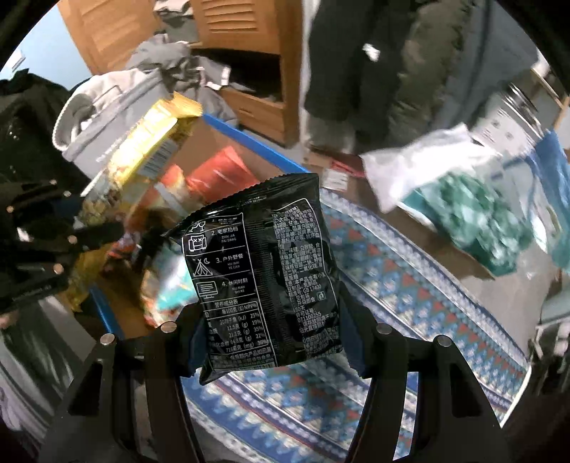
the spot at (300, 170) z distance from camera = 24.3 cm
d_depth(the box @ (249, 139), the black snack bag @ (264, 278)) = 17.9 cm
Euclidean distance the black snack bag @ (264, 278) to the spot at (300, 170) = 17.8 cm
camera range to the yellow pack @ (143, 157) = 12.3 cm
depth of the spot at (290, 85) = 60.1 cm
the spot at (202, 134) z distance from camera = 34.0 cm
